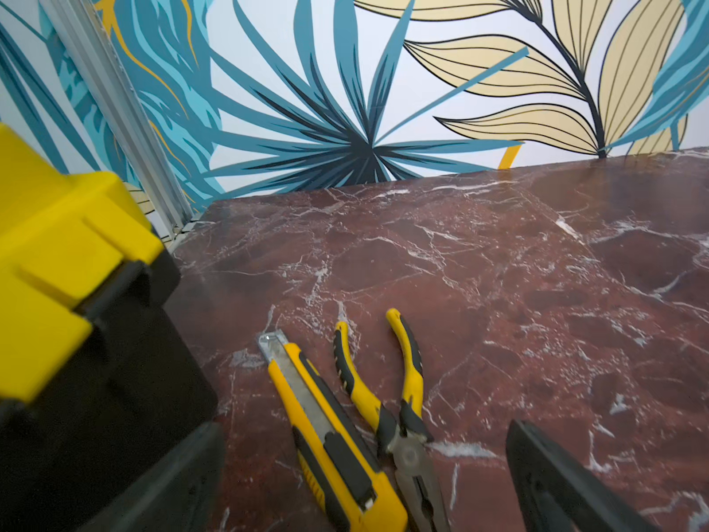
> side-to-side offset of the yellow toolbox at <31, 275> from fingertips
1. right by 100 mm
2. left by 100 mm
2.
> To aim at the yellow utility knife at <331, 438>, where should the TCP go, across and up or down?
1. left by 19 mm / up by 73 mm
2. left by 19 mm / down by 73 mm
2.
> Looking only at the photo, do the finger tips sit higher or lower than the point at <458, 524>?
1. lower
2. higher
2.
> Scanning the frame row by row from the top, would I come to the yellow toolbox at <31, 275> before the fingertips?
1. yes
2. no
1.
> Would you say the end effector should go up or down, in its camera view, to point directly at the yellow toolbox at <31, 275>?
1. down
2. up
2.
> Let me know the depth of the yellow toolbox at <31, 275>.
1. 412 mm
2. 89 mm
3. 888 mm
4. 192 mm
2.
